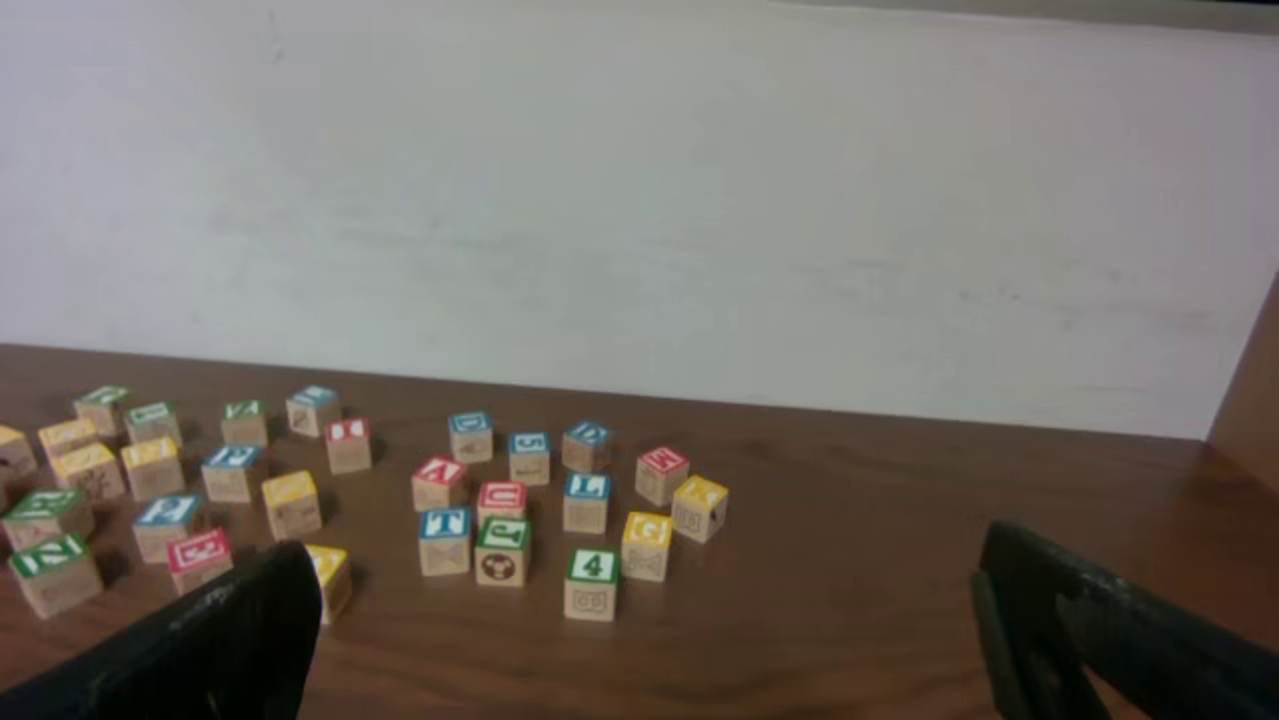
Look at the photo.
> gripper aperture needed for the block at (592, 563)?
Probably around 0.029 m.
